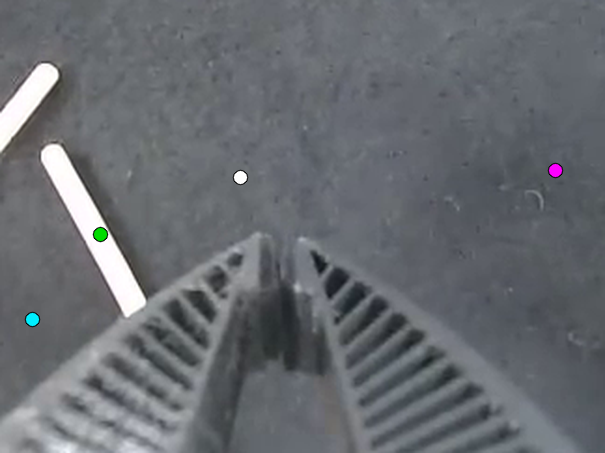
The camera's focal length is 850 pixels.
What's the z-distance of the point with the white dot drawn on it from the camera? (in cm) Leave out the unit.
20.0
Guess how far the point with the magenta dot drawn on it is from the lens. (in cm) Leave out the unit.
18.4
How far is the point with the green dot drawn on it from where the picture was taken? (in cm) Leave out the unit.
20.3
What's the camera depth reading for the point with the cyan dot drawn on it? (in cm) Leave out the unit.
20.3
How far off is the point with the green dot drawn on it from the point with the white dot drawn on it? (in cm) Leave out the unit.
3.6
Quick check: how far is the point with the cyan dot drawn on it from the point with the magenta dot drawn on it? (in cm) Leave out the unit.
12.4
